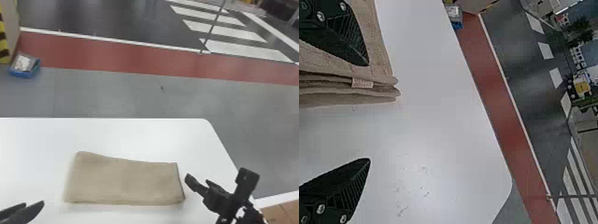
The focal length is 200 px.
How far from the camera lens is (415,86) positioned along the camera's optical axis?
360 mm

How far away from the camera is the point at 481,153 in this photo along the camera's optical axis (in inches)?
17.70

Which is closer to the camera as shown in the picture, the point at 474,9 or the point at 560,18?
the point at 474,9

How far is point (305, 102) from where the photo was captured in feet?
0.691

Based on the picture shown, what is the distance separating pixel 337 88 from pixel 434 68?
221 millimetres

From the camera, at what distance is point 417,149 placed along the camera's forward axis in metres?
0.320

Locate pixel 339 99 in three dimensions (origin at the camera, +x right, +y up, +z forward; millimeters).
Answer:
(-129, 15, 239)

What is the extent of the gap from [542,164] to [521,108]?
3.095ft

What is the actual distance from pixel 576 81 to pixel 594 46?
5.828 metres

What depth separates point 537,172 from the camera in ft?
9.706

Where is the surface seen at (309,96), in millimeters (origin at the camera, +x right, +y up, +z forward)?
(-148, 16, 214)

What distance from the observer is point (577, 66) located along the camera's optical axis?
39.619 ft

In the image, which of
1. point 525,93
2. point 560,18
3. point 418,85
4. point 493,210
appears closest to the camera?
point 418,85

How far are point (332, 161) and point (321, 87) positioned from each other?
0.271 ft

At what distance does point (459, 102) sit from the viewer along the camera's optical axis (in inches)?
17.47

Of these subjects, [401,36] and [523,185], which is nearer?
[401,36]

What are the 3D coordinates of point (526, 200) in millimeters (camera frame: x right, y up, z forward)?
(925, -1049, 2403)

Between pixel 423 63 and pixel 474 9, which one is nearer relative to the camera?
pixel 423 63

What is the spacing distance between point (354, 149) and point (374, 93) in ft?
0.247

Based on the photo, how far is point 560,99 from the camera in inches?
239.40

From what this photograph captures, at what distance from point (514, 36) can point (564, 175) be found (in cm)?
297.4

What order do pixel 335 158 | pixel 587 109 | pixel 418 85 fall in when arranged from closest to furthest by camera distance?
pixel 335 158, pixel 418 85, pixel 587 109

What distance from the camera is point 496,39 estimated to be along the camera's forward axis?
3261mm
